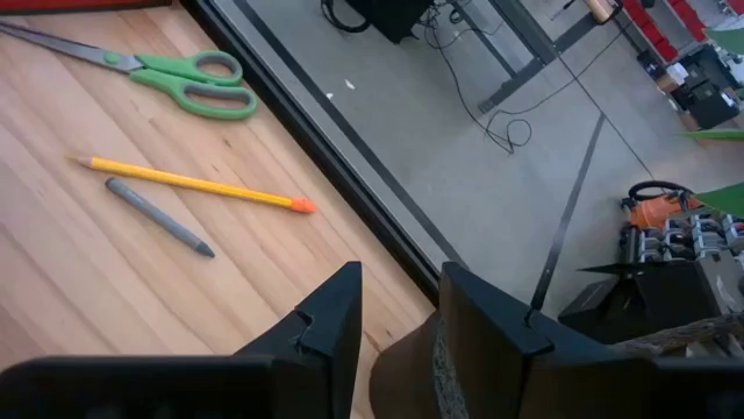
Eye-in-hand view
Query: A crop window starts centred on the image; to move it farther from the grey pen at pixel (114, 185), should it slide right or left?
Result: right
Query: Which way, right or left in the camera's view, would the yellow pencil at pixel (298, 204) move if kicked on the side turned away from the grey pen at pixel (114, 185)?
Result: left
